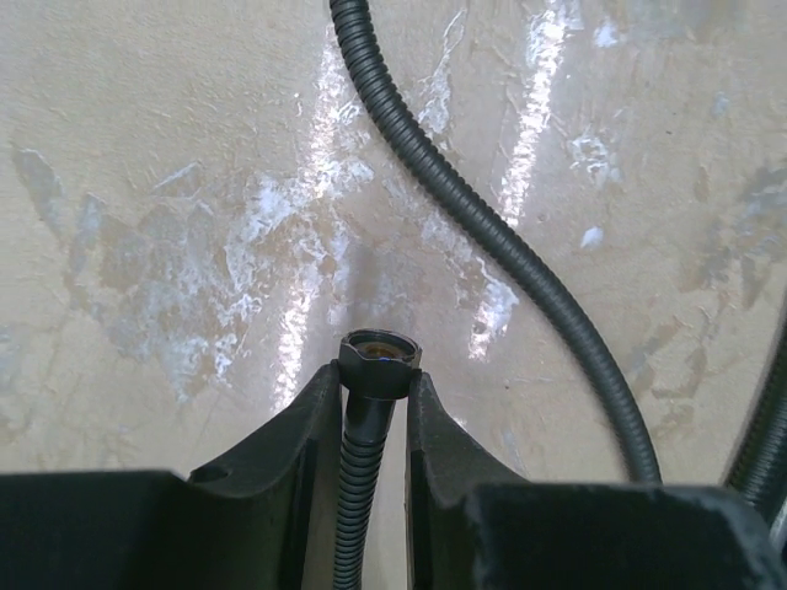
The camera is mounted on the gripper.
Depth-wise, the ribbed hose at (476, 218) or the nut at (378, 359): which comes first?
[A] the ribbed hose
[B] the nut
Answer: [B]
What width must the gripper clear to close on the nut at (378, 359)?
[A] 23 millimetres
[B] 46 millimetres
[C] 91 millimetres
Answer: [A]
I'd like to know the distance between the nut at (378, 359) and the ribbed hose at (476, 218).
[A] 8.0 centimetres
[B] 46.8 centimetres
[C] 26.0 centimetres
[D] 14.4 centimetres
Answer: [A]
